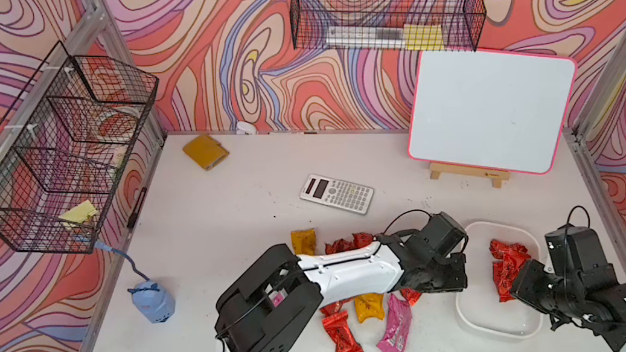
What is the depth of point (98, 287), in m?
0.984
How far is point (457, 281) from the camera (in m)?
0.788
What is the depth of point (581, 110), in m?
1.215
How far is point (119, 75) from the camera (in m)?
0.855
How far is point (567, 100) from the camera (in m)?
1.003
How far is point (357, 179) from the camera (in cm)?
110.8
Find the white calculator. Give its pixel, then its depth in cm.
(329, 192), 108.2 cm
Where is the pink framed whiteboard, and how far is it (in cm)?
(497, 110), 104.2 cm
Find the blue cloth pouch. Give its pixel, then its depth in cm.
(157, 306), 85.7 cm
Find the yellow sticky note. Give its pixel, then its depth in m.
(85, 211), 0.729 m
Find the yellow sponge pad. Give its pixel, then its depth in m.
(204, 150), 1.181 m
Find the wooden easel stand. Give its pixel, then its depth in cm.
(498, 178), 106.8 cm
